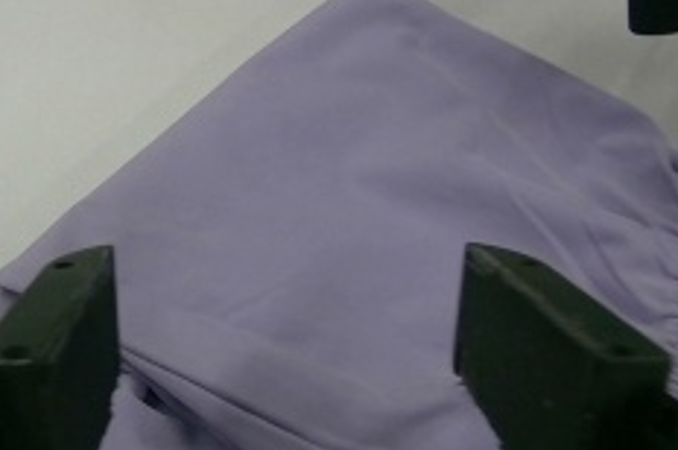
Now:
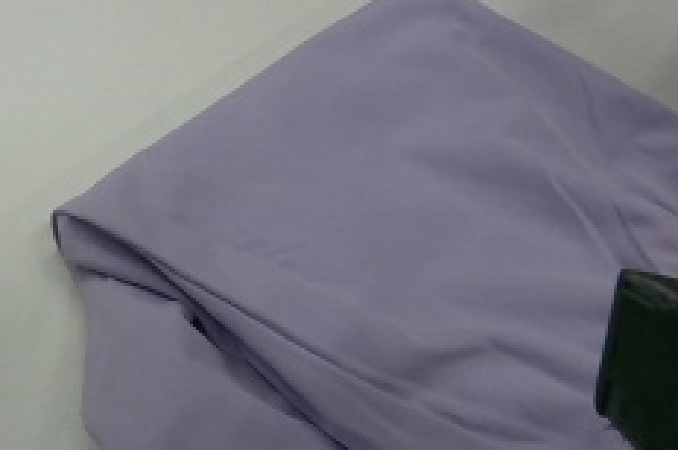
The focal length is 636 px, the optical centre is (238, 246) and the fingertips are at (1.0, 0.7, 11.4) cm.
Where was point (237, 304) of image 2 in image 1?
[188, 376]
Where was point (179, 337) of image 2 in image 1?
[131, 421]
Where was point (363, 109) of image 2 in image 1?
[314, 133]
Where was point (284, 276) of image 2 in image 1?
[240, 337]
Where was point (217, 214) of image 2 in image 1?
[164, 271]
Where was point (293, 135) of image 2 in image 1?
[241, 170]
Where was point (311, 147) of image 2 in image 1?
[260, 182]
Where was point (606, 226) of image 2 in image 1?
[576, 247]
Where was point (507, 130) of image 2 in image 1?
[465, 144]
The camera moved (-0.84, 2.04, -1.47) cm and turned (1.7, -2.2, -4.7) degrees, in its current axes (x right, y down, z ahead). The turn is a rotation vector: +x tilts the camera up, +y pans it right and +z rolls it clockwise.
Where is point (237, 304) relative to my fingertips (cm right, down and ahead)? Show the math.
Same point in image 1: (188, 376)
Lens distortion: small
Without the rotation = (188, 376) rotated by (-1.7, 2.2, 4.7) degrees = (201, 392)
Shift in y = 392 - 304 = 88 px
Pixels from centre = 392 - 246 = 146 px
Depth = (focal length * move down - pixels from centre * move ahead) / shift = (636 * 2.04 - 146 * (-1.47)) / 88 = (1297.44 - (-214.62)) / 88 = 1512.06 / 88 = 17.2 cm
Right of the camera = (x - centre x) * depth / focal length = (237 - 238) * 17.2 / 636 = 0.0 cm
Down from the camera = (y - centre y) * depth / focal length = (304 - 246) * 17.2 / 636 = 1.6 cm
From the fingertips = (right, down, depth) - fingertips = (0.0, 1.6, 17.2) - (1.0, 0.7, 11.4) = (-1.0, 0.9, 5.8) cm
Between the fingers? no
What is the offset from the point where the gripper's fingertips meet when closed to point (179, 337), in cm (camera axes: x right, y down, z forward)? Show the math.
Same point in image 1: (131, 421)
Lens distortion: small
Without the rotation = (131, 421) rotated by (-1.7, 2.2, 4.7) degrees = (140, 432)
Shift in y = 432 - 337 = 95 px
Pixels from centre = 432 - 246 = 186 px
Depth = (focal length * move down - pixels from centre * move ahead) / shift = (636 * 2.04 - 186 * (-1.47)) / 95 = (1297.44 - (-273.42)) / 95 = 1570.86 / 95 = 16.5 cm
Right of the camera = (x - centre x) * depth / focal length = (179 - 238) * 16.5 / 636 = -1.5 cm
Down from the camera = (y - centre y) * depth / focal length = (337 - 246) * 16.5 / 636 = 2.4 cm
From the fingertips = (right, down, depth) - fingertips = (-1.5, 2.4, 16.5) - (1.0, 0.7, 11.4) = (-2.5, 1.7, 5.1) cm
Between the fingers? no
